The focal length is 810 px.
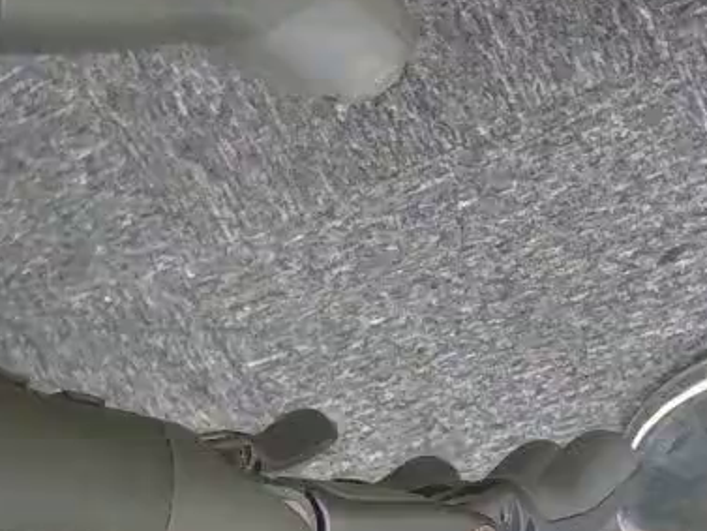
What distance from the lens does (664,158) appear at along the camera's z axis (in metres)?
0.640

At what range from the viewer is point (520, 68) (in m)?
0.647

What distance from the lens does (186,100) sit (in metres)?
0.745

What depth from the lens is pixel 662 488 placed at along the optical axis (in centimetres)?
72.2

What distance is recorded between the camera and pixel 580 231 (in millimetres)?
685

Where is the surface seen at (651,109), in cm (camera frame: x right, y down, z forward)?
(23.8, -12.4, 62.8)

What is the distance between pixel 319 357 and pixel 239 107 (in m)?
0.255

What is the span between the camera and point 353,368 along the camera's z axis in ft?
2.652

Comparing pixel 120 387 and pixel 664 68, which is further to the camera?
pixel 120 387

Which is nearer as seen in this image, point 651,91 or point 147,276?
point 651,91

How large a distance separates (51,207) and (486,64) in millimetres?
459

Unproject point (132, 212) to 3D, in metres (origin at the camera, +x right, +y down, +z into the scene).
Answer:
(-0.213, -0.051, 0.810)

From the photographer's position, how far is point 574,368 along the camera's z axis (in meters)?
0.737

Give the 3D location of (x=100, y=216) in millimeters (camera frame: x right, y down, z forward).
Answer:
(-248, -48, 824)

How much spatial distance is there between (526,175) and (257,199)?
24.9 cm

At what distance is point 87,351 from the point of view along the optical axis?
2.947ft

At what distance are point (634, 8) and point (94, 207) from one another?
0.534 meters

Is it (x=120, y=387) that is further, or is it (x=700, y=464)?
(x=120, y=387)

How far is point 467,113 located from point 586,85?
0.099 metres

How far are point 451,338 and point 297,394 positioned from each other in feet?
0.591

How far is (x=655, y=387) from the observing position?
0.720 meters
